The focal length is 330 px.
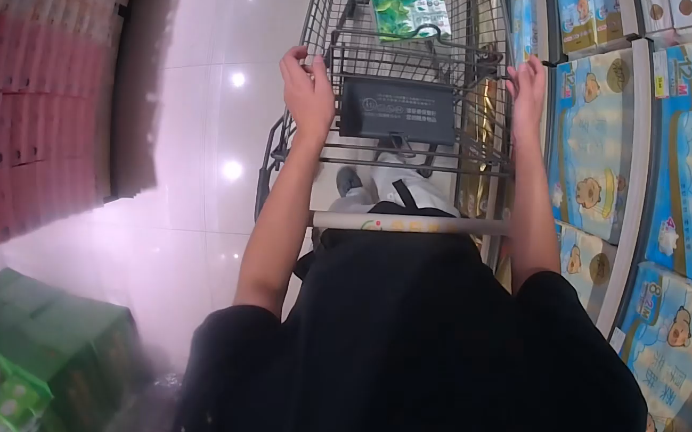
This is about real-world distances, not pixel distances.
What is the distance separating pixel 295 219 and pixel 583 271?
67.0 cm

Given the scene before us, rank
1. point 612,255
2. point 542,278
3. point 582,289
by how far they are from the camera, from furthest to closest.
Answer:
point 582,289 → point 612,255 → point 542,278

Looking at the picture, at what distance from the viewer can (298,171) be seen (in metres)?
0.460

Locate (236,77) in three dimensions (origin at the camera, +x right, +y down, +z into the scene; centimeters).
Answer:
(-134.4, -165.2, 355.1)

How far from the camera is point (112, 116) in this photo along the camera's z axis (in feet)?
4.258

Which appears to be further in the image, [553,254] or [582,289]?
[582,289]

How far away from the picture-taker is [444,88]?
0.699m

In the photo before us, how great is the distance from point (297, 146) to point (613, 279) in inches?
24.44

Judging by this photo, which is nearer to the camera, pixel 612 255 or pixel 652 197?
pixel 652 197

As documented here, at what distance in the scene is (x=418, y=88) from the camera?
27.21 inches

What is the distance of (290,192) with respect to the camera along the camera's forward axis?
0.455 meters

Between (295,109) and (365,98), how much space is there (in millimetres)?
267

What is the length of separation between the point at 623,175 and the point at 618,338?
0.334 m

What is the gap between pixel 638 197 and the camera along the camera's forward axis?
417 millimetres

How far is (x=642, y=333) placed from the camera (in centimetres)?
40.5

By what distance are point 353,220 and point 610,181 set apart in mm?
552

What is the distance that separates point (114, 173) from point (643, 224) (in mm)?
1965

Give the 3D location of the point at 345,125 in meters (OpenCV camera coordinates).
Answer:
(-0.003, -0.192, 0.685)

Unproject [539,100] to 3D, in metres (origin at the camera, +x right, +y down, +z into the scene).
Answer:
(0.302, -0.185, 0.432)

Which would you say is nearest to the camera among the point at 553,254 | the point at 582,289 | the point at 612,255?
the point at 553,254

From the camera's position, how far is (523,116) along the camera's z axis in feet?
1.426

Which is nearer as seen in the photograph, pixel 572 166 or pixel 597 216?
pixel 597 216

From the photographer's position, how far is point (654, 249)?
0.412 m
